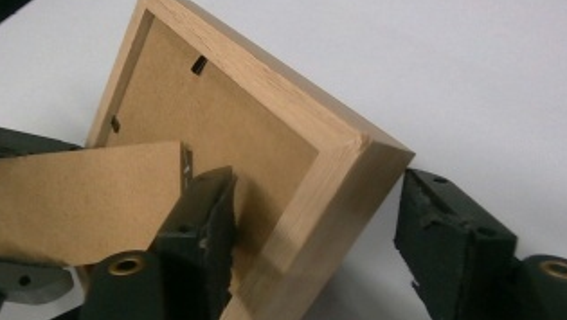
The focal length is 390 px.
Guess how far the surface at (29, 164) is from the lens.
13.4 cm.
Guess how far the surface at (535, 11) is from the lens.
20.3 cm.
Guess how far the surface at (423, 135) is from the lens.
17.9 cm.
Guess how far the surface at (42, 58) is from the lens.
33.4 cm.
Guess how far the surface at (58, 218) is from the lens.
13.0 cm.
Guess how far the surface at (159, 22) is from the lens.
15.1 cm.
